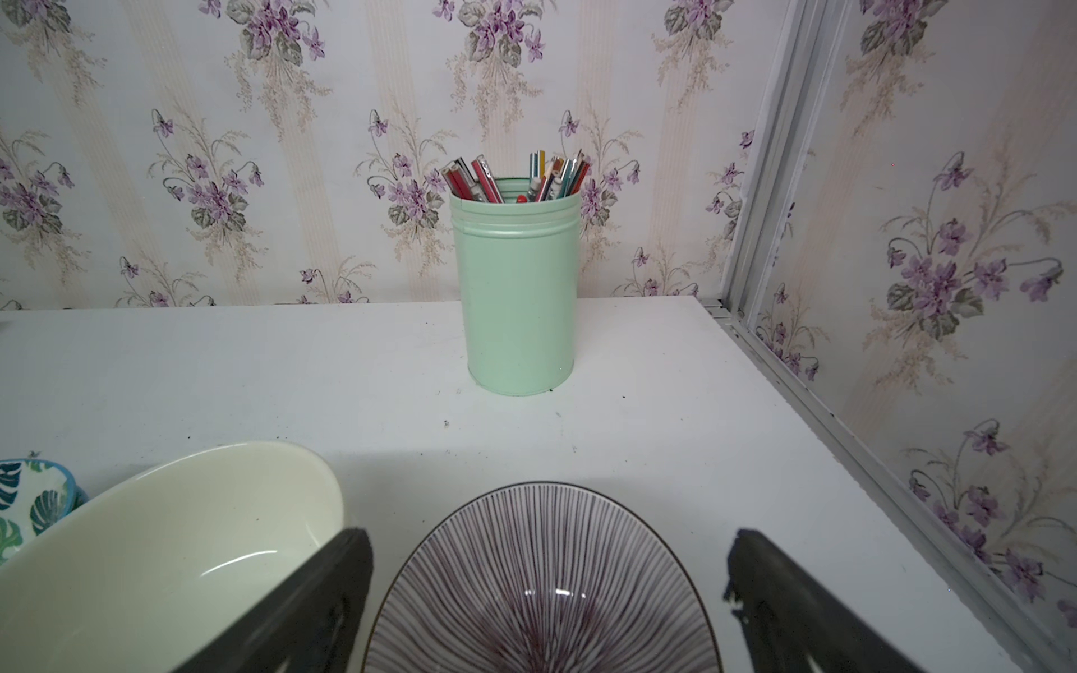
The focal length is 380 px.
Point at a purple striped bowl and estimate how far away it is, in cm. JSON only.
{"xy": [542, 582], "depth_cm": 17.2}
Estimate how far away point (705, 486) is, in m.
0.260
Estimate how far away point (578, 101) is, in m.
0.428
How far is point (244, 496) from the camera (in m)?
0.172
